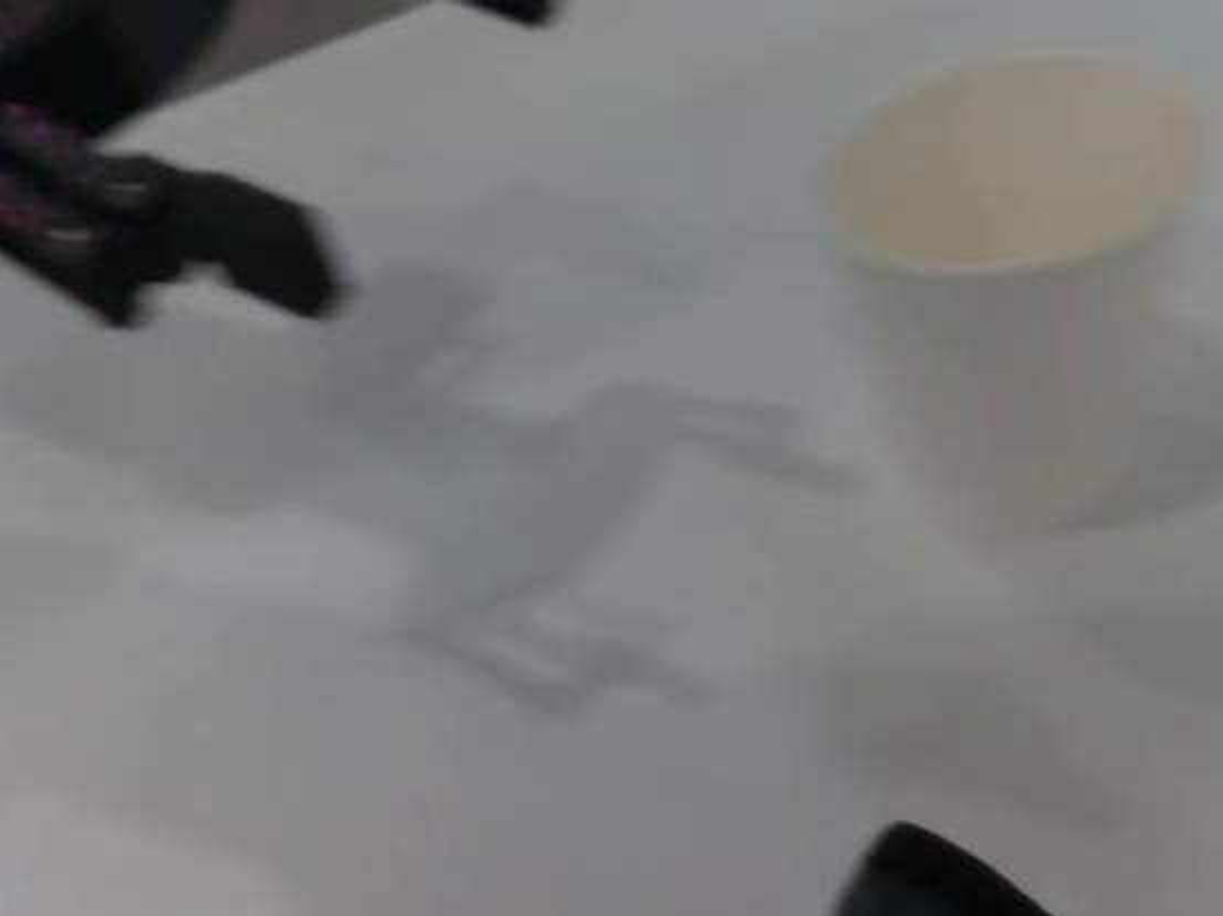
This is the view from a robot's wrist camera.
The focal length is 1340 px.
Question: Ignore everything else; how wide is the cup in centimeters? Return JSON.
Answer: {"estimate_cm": 6.5}

